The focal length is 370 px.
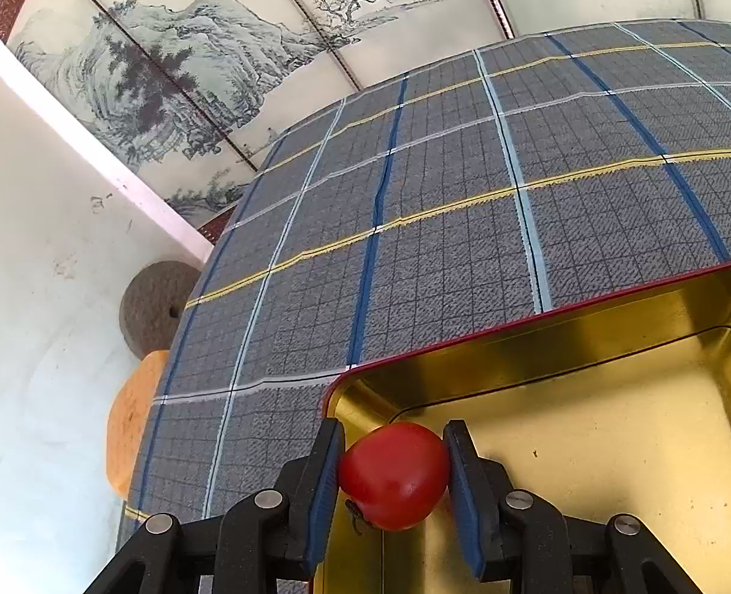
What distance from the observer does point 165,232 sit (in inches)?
59.20

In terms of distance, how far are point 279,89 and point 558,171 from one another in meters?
1.043

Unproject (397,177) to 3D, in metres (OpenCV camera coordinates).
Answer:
(0.025, -0.097, 0.289)

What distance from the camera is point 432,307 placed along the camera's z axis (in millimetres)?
194

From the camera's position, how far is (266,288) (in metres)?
0.295

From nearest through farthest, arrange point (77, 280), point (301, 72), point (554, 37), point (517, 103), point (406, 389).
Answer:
point (406, 389), point (517, 103), point (554, 37), point (301, 72), point (77, 280)

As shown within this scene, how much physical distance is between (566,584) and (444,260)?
183 mm

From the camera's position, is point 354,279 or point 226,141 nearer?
point 354,279

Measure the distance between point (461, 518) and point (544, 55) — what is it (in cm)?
44.2

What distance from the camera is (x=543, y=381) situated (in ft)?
0.449

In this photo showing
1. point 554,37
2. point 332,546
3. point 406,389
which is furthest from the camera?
point 554,37

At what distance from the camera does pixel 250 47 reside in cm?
87.6

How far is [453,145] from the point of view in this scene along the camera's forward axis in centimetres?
27.8

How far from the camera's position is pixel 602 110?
0.216 m

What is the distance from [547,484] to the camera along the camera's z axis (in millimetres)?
113

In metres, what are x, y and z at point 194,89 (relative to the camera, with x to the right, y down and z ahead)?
(-0.569, -0.695, 0.986)

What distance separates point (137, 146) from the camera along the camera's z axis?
116.9 centimetres

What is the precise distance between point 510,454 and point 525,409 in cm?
2.0

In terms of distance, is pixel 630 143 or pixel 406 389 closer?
pixel 406 389

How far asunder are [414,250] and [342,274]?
0.176 feet

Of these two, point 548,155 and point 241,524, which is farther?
point 548,155

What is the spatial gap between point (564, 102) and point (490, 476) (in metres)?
0.298

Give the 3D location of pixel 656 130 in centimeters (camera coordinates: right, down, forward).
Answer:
(19.8, -12.4, 17.9)
